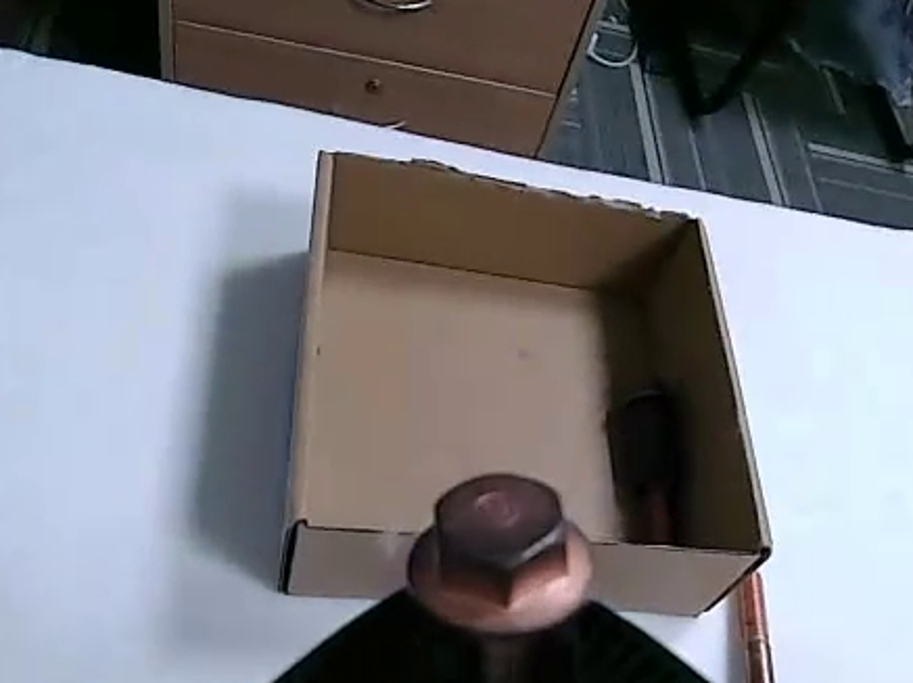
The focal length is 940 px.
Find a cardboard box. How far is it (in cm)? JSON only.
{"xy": [443, 372], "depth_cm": 37.0}
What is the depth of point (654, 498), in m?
0.357
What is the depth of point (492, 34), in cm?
117.5
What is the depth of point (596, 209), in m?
0.378
